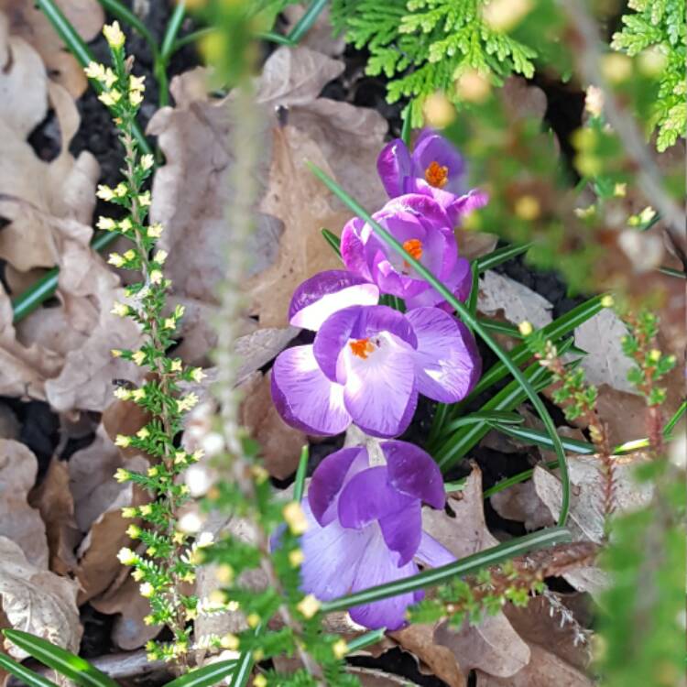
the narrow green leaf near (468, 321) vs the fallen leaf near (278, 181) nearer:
the narrow green leaf
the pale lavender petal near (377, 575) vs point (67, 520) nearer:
the pale lavender petal near (377, 575)
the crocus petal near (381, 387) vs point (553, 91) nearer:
the crocus petal near (381, 387)
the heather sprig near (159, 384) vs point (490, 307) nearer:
the heather sprig near (159, 384)
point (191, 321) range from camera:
49.9 cm
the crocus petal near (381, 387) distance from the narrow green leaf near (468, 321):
3.2 cm
